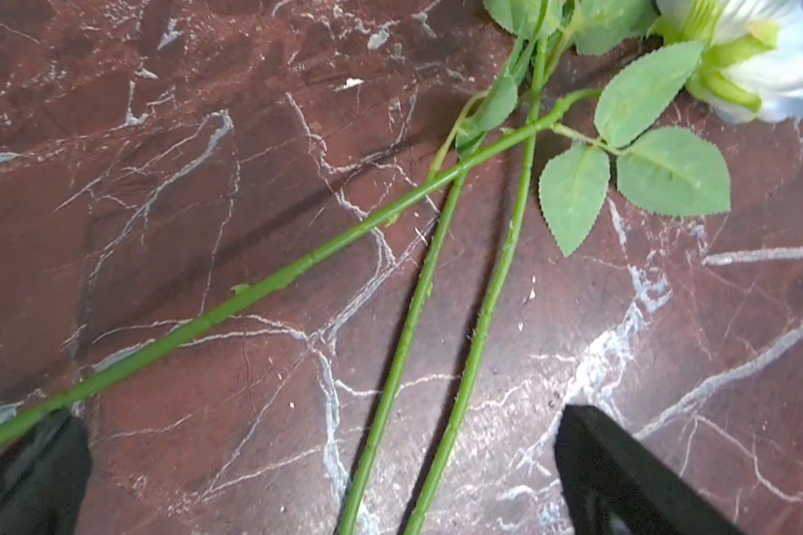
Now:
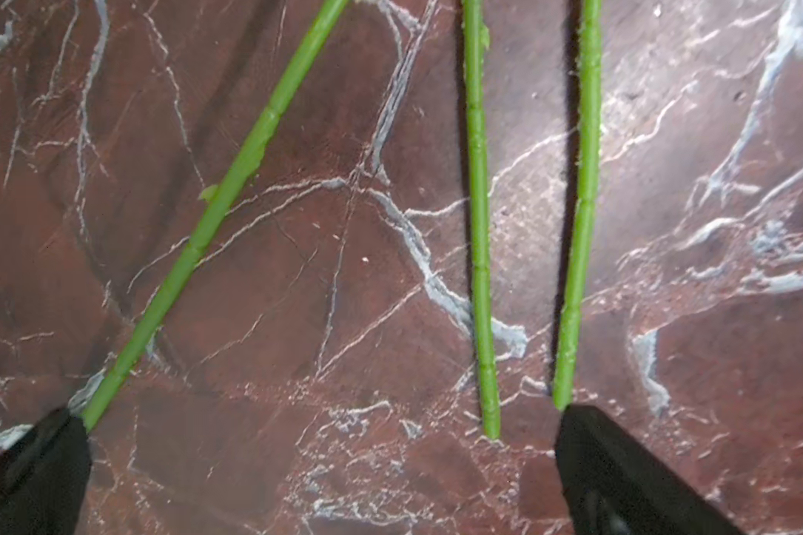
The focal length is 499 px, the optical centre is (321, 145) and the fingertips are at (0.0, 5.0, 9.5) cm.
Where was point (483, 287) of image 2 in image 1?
[367, 466]
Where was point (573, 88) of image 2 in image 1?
[466, 347]
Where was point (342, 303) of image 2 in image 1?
[257, 434]
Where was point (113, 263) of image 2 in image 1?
[99, 312]
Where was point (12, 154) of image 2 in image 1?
[81, 191]
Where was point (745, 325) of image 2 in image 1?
out of view
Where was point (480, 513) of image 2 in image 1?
out of view
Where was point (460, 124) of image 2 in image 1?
[395, 336]
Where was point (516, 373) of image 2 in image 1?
out of view
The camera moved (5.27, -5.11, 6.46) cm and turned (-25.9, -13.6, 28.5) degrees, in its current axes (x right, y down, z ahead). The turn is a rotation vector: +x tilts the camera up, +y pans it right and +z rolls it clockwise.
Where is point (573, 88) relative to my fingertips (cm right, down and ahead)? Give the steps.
Same point in image 1: (466, 347)
Lens distortion: small, but non-square pixels can throw off triangulation
Estimated depth ≈ 15.0 cm
Right of the camera = (x − centre x) × depth / focal length = (573 − 321) × 15.0 / 499 = 7.6 cm
Down from the camera = (y − centre y) × depth / focal length = (88 − 145) × 15.0 / 499 = -1.7 cm
Offset = (right, down, depth) − fingertips = (7.6, -1.7, 15.0) − (0.0, 5.0, 9.5) = (7.6, -6.7, 5.5) cm
Between the fingers? no
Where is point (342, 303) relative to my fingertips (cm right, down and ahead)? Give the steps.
Same point in image 1: (257, 434)
Lens distortion: small
With the camera's turn undone = (257, 434) rotated by (25.9, 13.6, -28.5) degrees = (452, 160)
Parallax in y = 160 − 303 = -143 px
Pixels from centre = 160 − 145 = 15 px
Depth = (focal length × move down − pixels from centre × move ahead) / parallax = (499 × (-5.11) − 15 × 6.46) / (-143) = (-2549.89 − 96.9) / (-143) = -2646.79 / (-143) = 18.5 cm
Right of the camera ≈ 0.8 cm
Down from the camera ≈ 5.5 cm
Offset = (right, down, depth) − fingertips = (0.8, 5.5, 18.5) − (0.0, 5.0, 9.5) = (0.8, 0.5, 9.0) cm
Between the fingers? no
